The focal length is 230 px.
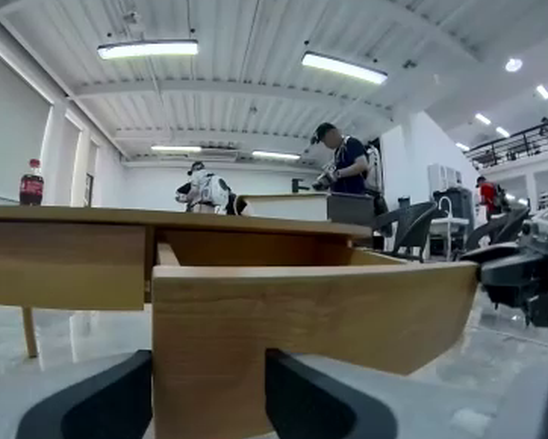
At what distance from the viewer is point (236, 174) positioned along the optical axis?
5.954 m

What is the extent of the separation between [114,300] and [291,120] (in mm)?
5122

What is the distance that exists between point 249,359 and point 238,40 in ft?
11.234

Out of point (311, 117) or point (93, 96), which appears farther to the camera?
point (311, 117)

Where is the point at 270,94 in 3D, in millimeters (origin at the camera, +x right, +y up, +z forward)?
(10, 1998, 3521)

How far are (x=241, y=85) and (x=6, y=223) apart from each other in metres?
3.882

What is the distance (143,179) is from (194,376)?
6.257 meters

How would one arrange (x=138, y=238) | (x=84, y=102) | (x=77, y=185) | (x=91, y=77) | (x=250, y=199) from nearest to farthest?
(x=138, y=238), (x=250, y=199), (x=91, y=77), (x=84, y=102), (x=77, y=185)

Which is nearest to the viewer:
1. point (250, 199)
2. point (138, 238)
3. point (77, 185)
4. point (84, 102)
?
point (138, 238)

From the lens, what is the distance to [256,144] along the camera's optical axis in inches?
215.28

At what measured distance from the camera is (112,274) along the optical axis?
23.1 cm

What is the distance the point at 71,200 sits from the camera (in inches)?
124.72

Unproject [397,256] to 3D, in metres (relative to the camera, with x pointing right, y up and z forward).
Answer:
(0.591, -0.164, 1.073)

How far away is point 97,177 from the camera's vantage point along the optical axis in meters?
4.127

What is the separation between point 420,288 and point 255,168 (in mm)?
6143

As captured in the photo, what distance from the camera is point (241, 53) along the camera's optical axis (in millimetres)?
2814

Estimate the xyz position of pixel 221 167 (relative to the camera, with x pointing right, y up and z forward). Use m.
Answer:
(-1.333, 1.400, 5.886)

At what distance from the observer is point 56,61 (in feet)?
6.434

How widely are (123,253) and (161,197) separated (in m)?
5.794

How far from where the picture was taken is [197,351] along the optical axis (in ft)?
0.278

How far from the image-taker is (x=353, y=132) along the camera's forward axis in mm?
5177

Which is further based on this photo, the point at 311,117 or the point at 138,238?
the point at 311,117

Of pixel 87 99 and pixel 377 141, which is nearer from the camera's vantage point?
pixel 87 99
